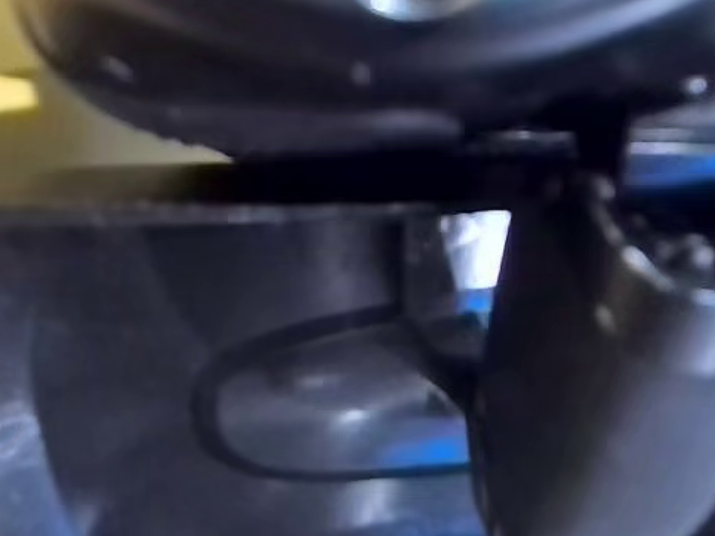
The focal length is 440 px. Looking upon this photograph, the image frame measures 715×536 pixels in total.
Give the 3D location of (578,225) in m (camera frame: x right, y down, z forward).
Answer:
(0.024, -0.005, 0.047)

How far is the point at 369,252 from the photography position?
10.4cm

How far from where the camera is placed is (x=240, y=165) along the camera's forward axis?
0.214ft

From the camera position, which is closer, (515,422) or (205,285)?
(515,422)

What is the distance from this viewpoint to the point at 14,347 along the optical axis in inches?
4.05

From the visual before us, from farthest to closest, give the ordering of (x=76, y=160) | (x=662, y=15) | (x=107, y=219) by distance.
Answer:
1. (x=76, y=160)
2. (x=107, y=219)
3. (x=662, y=15)

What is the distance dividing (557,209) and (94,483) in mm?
130

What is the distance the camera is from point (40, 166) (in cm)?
13.9

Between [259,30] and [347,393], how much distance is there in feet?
0.317

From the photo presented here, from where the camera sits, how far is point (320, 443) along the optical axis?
124 mm

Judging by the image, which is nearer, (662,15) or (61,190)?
(662,15)

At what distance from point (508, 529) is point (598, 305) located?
4.5 cm

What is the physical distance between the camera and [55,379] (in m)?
0.112

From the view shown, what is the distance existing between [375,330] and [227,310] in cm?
3.6

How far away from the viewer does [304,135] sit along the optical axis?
5.5 cm

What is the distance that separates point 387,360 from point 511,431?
0.051 meters

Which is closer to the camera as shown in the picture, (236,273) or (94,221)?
(94,221)

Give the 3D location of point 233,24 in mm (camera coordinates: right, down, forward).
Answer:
(-12, -23, 43)

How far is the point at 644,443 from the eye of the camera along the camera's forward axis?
0.159 ft

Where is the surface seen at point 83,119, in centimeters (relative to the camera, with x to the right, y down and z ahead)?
(-8.5, -4.6, 14.4)

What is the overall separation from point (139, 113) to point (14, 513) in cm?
10.4

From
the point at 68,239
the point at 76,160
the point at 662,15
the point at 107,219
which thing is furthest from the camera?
the point at 76,160

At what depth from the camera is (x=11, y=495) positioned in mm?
106
